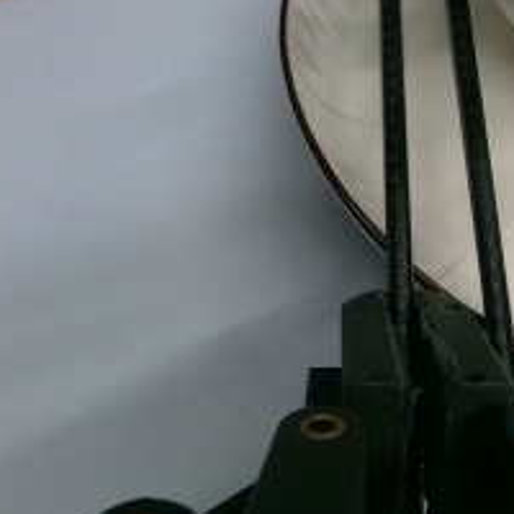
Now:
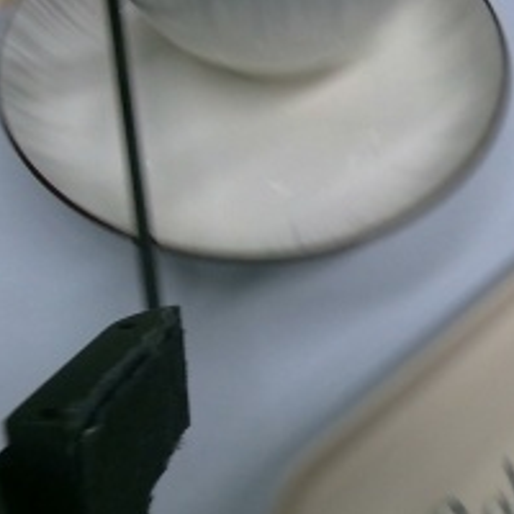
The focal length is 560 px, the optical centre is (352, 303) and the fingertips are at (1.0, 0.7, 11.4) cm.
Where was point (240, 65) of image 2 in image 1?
out of view
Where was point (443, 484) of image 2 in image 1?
out of view
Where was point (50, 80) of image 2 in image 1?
[330, 45]
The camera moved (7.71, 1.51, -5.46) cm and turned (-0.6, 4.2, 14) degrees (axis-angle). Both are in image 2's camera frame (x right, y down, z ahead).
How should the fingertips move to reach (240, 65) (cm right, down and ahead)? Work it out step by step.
Match in image 1: out of view, so can't triangulate
Estimated depth ≈ 19.2 cm
Right of the camera = (x − centre x) × depth ÷ focal length = (240 − 352) × 19.2 ÷ 560 = -3.8 cm
Down from the camera = (y − centre y) × depth ÷ focal length = (65 − 303) × 19.2 ÷ 560 = -8.2 cm
Offset = (right, down, depth) − fingertips = (-3.8, -8.2, 19.2) − (1.0, 0.7, 11.4) = (-4.8, -8.9, 7.8) cm
Between the fingers? no
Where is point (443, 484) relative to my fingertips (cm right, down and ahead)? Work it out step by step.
Match in image 1: out of view, so can't triangulate
Estimated depth ≈ 16.9 cm
Right of the camera = (x − centre x) × depth ÷ focal length = (443 − 352) × 16.9 ÷ 560 = 2.7 cm
Down from the camera = (y − centre y) × depth ÷ focal length = (484 − 303) × 16.9 ÷ 560 = 5.5 cm
Offset = (right, down, depth) − fingertips = (2.7, 5.5, 16.9) − (1.0, 0.7, 11.4) = (1.7, 4.8, 5.5) cm
Between the fingers? no
